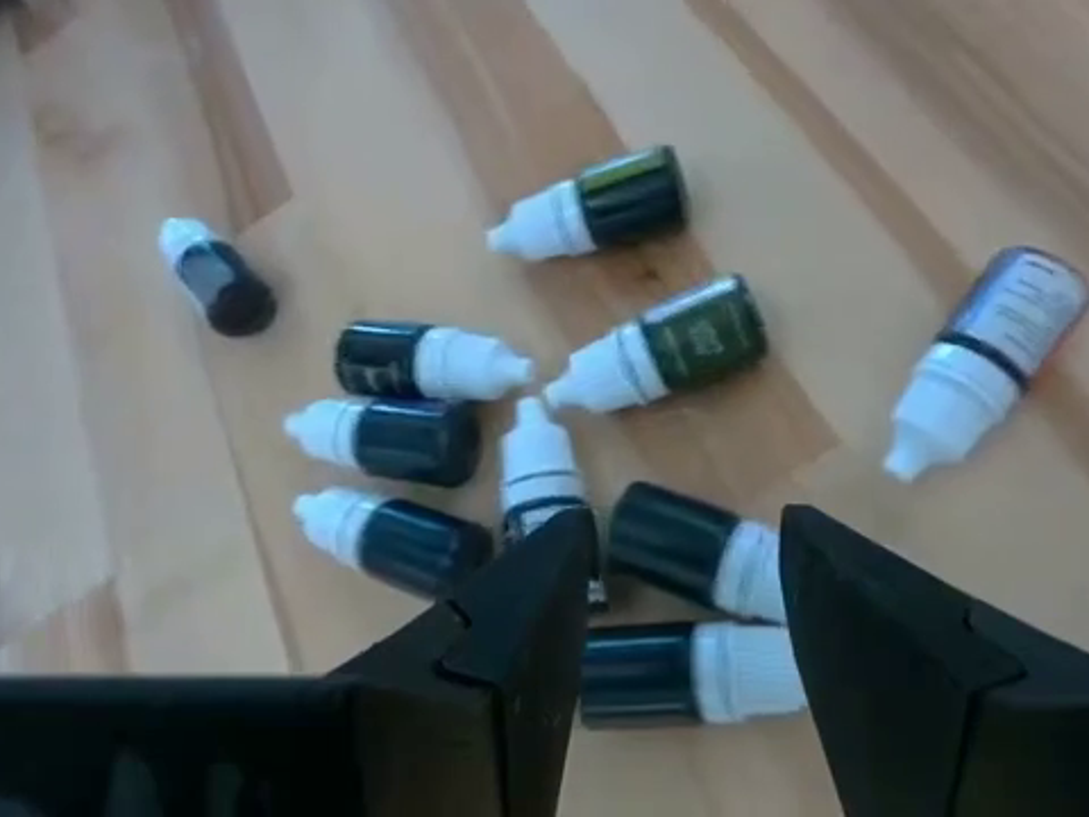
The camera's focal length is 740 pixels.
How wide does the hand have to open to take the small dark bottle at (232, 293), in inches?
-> 0.6 inches
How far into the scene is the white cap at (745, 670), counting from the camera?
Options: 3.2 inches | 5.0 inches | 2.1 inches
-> 5.0 inches
